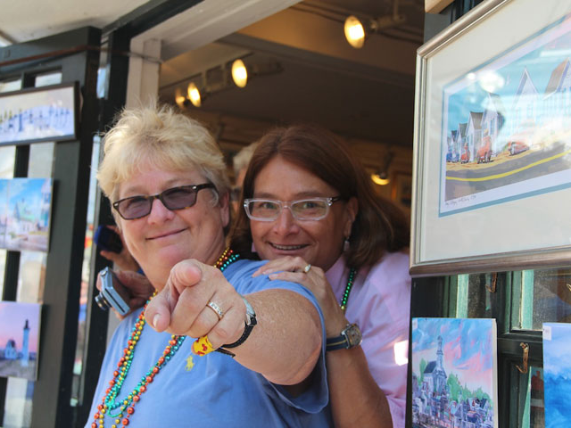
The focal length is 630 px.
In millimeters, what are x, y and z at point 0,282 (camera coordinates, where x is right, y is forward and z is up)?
(-1214, 2680, -291)

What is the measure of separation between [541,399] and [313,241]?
1030 millimetres

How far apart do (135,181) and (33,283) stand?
109 cm

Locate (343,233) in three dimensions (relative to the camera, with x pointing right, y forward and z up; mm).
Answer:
(182, 1960, -60)

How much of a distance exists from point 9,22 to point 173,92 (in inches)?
125

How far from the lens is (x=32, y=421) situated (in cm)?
244

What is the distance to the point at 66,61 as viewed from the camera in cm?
259

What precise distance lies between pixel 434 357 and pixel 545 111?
47cm

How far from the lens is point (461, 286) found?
1.10 meters

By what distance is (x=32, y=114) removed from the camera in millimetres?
2597

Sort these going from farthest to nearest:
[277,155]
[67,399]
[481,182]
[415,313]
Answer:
[67,399] > [277,155] > [415,313] > [481,182]

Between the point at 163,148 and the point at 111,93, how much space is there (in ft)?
3.19

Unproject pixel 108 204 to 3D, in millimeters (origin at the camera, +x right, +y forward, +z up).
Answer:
(-739, 2627, 39)

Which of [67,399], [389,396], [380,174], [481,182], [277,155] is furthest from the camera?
[380,174]

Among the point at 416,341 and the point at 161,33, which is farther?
the point at 161,33

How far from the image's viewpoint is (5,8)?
2491mm

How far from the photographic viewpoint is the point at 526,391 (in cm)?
94

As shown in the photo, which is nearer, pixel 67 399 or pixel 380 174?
pixel 67 399

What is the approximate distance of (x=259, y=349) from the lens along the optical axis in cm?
102

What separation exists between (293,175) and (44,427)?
142 centimetres

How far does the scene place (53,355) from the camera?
242 centimetres

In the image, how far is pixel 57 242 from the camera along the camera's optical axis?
8.19ft

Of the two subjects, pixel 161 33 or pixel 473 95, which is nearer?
pixel 473 95
